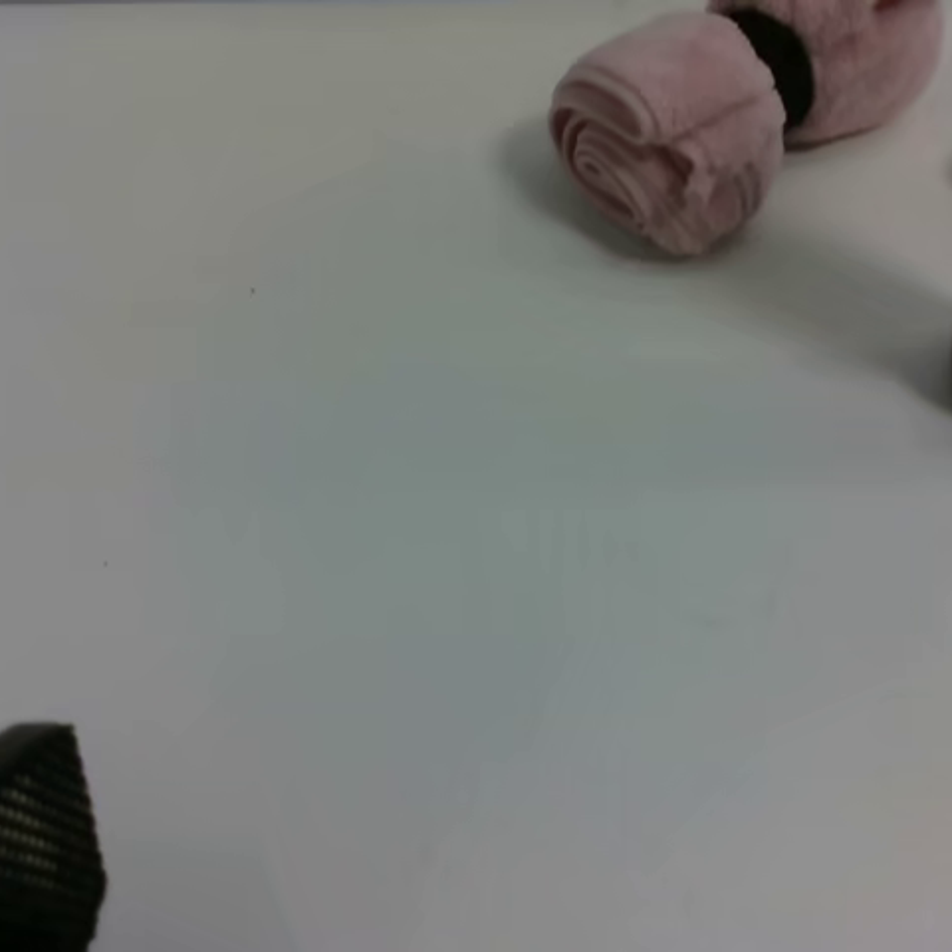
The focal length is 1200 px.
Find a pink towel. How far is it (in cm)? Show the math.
Position in the image: (665, 119)
Endpoints: (611, 41), (741, 222)
Size in pixels = √((741 - 611)² + (222 - 41)²) = 223 px
Real size ≈ 8.8 cm
Depth = focal length × real size / size in pixels = 1200 × 8.8 / 223 = 47.4 cm
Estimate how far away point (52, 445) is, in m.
0.457
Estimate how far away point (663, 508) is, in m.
0.435
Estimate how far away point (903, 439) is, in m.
0.456
